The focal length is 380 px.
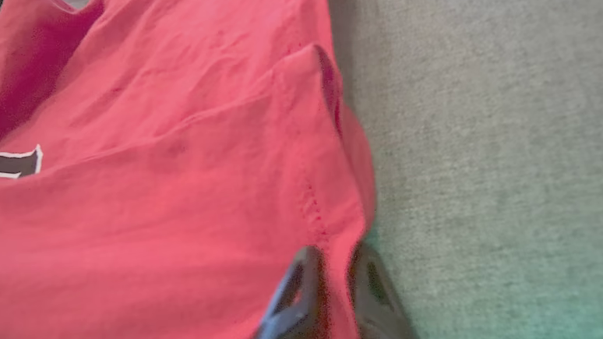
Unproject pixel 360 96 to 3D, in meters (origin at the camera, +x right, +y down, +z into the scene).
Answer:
(0.020, -0.024, 0.130)

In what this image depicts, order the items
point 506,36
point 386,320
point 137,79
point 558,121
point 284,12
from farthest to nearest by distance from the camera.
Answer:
point 137,79
point 284,12
point 506,36
point 558,121
point 386,320

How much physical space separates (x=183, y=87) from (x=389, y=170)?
9.0cm

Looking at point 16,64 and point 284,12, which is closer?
point 284,12

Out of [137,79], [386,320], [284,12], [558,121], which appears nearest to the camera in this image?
[386,320]

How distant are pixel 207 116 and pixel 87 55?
126 mm

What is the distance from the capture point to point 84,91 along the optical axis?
204 mm

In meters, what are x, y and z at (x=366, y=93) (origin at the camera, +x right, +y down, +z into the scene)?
(0.022, -0.025, 0.130)

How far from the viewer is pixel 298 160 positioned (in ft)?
0.365

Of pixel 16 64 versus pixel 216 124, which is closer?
pixel 216 124

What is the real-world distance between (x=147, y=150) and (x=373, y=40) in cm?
8.9

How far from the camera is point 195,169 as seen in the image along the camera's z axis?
128 mm

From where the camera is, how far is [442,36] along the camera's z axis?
0.133m

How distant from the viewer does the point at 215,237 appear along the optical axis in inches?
4.45

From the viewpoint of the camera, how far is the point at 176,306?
102 mm

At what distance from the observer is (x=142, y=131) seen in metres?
0.153

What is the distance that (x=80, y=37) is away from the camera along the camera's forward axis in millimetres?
238

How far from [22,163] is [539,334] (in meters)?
0.207

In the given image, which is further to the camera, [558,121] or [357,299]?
[558,121]

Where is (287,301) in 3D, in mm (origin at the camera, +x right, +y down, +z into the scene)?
(-3, 30, 83)

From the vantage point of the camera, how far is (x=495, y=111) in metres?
0.107

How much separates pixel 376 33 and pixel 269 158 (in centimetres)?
6.7
